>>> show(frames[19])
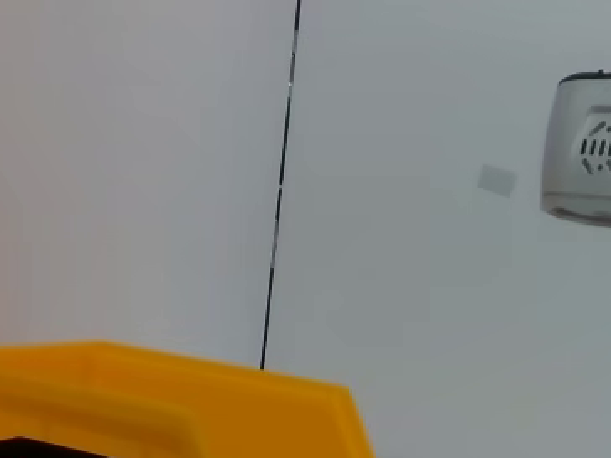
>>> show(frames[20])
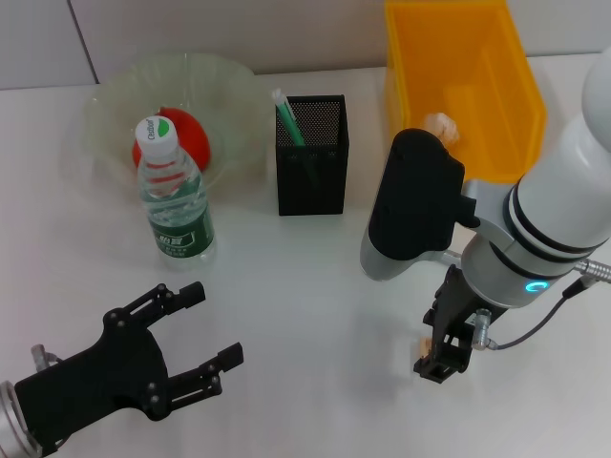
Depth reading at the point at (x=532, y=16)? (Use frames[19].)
Approx. 83 centimeters.
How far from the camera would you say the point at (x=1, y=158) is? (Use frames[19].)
Approx. 63 centimeters.
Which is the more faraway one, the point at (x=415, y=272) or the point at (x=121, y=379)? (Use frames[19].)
The point at (x=415, y=272).
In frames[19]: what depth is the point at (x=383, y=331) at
Approx. 87 centimeters.
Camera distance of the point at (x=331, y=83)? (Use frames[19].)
Approx. 90 centimeters.
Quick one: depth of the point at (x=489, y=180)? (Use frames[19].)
Approx. 84 centimeters.
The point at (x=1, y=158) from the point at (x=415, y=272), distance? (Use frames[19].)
Approx. 37 centimeters.
